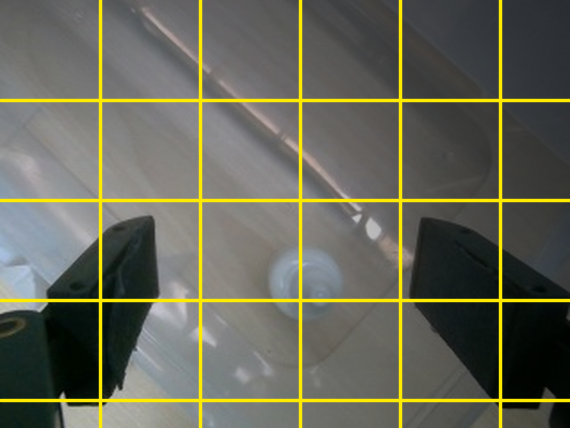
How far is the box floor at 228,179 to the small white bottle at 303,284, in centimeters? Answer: 7.2
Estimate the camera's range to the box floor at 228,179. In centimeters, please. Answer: 21.6
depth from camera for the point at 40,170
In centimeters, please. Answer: 20.7
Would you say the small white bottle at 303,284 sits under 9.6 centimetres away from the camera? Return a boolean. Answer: False
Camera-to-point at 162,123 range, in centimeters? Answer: 21.4
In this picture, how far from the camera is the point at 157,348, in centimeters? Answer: 20.7
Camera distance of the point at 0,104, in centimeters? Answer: 20.6
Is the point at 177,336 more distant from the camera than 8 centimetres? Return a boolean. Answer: True
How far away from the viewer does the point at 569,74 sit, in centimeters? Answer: 23.8
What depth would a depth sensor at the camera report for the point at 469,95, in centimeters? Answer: 23.2
